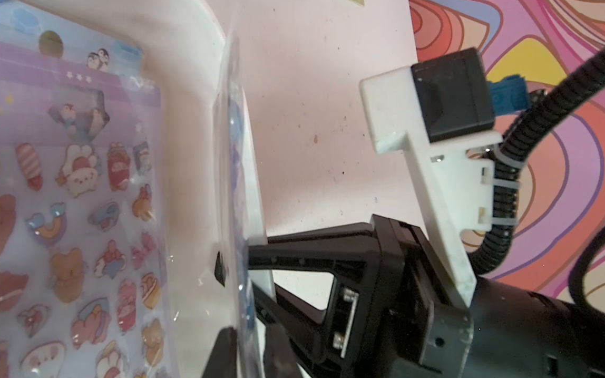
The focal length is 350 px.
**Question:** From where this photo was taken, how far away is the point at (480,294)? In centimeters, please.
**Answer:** 16.3 cm.

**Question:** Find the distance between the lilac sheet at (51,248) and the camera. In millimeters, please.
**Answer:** 137 mm.

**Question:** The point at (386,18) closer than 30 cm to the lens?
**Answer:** No.

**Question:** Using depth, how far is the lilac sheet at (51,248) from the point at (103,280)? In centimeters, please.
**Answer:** 3.0 cm.

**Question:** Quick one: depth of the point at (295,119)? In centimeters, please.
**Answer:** 32.2 cm.

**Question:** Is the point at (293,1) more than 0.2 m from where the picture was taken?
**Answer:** Yes.

